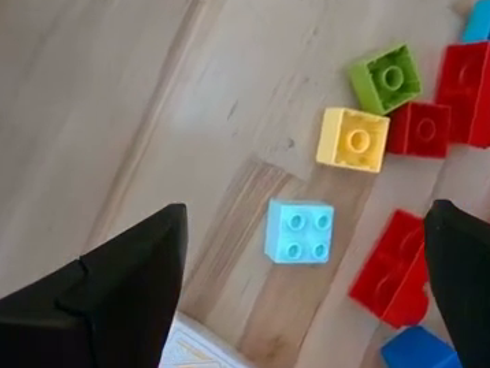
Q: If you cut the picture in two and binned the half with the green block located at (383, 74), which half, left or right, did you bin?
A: right
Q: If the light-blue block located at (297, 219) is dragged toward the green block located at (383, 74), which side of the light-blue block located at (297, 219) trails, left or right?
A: left
